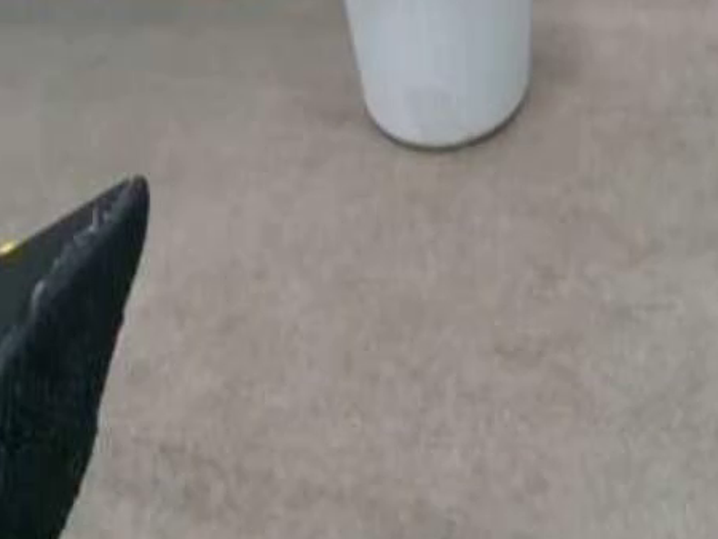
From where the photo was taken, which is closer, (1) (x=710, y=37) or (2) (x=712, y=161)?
(2) (x=712, y=161)

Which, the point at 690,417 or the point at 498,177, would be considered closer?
the point at 690,417

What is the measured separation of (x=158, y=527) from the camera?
61.1cm

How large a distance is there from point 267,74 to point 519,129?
1.100 feet

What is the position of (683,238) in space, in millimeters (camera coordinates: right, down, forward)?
(296, -21, 703)

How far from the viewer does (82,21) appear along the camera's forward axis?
1164 millimetres

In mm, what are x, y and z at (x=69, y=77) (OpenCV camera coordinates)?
(-394, -198, 1067)

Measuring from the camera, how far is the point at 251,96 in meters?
0.96

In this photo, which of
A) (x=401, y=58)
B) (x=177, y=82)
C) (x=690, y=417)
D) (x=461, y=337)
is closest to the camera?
(x=690, y=417)

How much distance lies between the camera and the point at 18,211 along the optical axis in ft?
2.94

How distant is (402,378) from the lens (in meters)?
0.66

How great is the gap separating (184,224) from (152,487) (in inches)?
10.11

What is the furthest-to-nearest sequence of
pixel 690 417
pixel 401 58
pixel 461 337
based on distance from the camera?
pixel 401 58
pixel 461 337
pixel 690 417

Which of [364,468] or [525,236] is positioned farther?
[525,236]

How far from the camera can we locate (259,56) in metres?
1.02

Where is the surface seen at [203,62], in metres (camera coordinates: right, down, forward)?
(-0.205, -0.206, 1.033)

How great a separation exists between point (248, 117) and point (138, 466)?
387mm

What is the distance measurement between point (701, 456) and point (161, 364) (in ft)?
1.48

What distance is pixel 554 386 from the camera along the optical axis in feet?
2.07

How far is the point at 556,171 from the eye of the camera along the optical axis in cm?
78.7

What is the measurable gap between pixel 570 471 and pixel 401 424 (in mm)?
132

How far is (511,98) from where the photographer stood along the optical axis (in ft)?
2.75

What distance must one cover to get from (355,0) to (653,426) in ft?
1.41
